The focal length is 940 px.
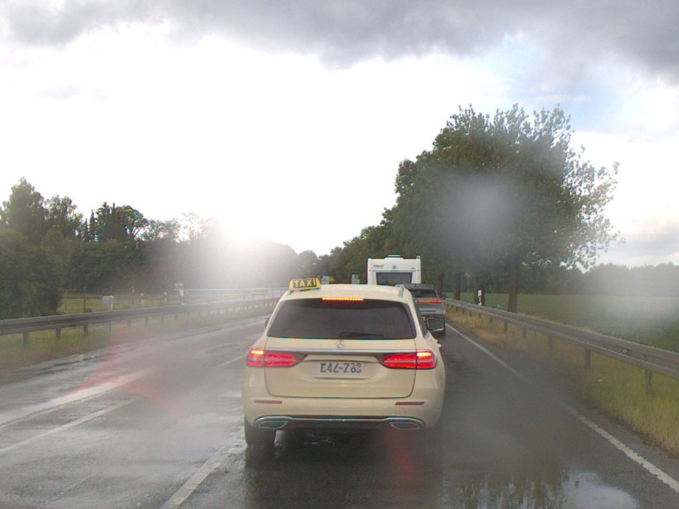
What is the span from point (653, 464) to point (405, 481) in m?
2.14

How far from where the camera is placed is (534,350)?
20006 mm

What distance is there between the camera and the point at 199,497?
7570mm

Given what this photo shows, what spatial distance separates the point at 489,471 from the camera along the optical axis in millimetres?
7533

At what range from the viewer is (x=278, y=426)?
25.6 ft

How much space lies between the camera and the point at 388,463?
7730 mm

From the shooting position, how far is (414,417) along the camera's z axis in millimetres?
7742

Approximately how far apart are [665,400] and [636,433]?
2247 mm

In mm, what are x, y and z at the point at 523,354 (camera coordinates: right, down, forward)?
(3851, 1987, 19460)

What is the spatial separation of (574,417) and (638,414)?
3.09ft

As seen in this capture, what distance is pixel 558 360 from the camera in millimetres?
17593

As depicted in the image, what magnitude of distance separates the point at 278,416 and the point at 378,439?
2.74 feet

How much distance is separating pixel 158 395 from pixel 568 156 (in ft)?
127

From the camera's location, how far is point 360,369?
782 centimetres

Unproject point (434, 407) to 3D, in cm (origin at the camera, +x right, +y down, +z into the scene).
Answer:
(79, 121, 778)

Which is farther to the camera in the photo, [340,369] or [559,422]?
[559,422]

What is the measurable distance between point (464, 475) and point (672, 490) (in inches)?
64.9

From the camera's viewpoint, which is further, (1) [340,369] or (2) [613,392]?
(2) [613,392]

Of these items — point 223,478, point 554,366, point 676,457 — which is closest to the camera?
point 223,478

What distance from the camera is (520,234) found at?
50158 mm

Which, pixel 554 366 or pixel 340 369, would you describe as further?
pixel 554 366

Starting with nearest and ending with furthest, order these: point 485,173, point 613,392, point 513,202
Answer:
1. point 613,392
2. point 513,202
3. point 485,173

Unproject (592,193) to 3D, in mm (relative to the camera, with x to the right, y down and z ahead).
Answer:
(12960, -3010, 47639)
